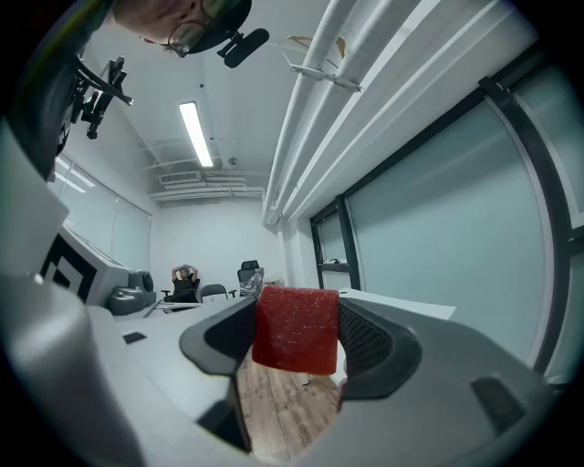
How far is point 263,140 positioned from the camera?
2307 mm

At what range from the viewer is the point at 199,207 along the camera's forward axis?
3090 mm

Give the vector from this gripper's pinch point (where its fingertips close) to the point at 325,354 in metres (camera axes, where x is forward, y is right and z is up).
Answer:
(-0.026, 0.029, -0.035)

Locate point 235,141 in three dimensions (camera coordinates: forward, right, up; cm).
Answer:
(222.6, -110.6, 173.8)

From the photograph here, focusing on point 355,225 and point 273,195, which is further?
point 273,195

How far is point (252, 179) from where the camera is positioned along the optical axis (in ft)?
10.48

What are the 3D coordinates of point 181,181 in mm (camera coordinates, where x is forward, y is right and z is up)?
(2419, -2465, 1125)

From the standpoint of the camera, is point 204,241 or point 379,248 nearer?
point 379,248

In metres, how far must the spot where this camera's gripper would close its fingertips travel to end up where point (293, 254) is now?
2.78

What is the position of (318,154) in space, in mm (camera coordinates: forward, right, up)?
(1240, 232, 775)

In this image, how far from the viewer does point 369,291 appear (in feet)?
4.43

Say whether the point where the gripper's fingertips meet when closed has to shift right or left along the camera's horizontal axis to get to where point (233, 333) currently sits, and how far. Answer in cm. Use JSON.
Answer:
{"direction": "left", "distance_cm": 2.7}

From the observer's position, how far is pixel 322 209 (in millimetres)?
2139

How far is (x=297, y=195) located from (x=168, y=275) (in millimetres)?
3412

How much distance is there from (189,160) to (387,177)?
125.80 inches

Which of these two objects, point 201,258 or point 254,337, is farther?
point 201,258

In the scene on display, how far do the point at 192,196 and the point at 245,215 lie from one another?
1342 mm

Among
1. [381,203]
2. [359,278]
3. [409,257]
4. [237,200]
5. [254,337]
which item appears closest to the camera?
[254,337]

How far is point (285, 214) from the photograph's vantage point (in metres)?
2.91

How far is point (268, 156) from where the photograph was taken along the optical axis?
2.75 metres

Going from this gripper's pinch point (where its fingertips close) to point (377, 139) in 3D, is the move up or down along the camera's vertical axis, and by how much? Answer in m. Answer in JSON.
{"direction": "up", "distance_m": 0.683}

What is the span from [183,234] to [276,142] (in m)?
2.98

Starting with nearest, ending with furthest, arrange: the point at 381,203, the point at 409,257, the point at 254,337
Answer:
the point at 254,337, the point at 409,257, the point at 381,203

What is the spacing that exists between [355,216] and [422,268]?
881mm

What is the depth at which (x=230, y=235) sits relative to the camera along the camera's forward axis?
3.14m

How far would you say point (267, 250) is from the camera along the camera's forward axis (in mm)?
3294

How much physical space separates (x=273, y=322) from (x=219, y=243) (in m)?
3.43
